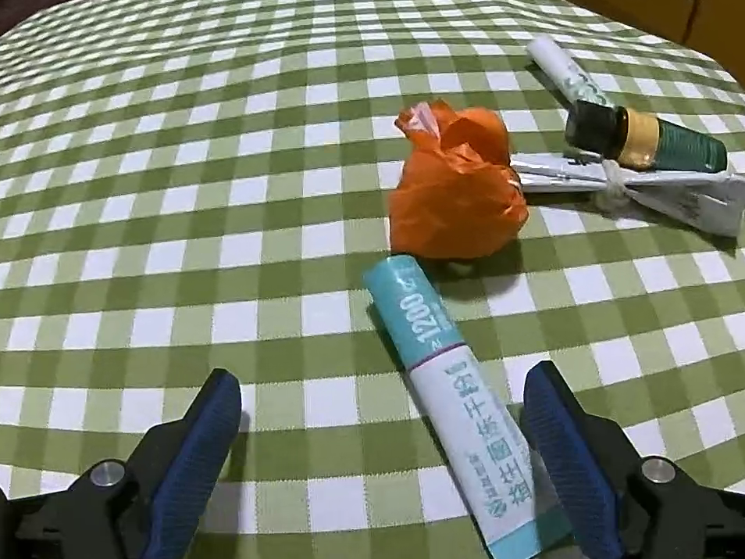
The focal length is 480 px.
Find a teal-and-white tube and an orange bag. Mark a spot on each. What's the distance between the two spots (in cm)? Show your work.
Teal-and-white tube: at (506, 492), depth ≈ 9.8 cm
Orange bag: at (458, 202), depth ≈ 12.2 cm
Offset in the image plane ≈ 6.8 cm
Depth offset = 12.2 − 9.8 = 2.4 cm
Total distance = √(offset in the image plane² + depth offset²) = √(6.8² + 2.4²) = 7.2 cm
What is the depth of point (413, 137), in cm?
14.0
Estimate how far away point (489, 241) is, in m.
0.128
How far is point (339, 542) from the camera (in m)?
0.097
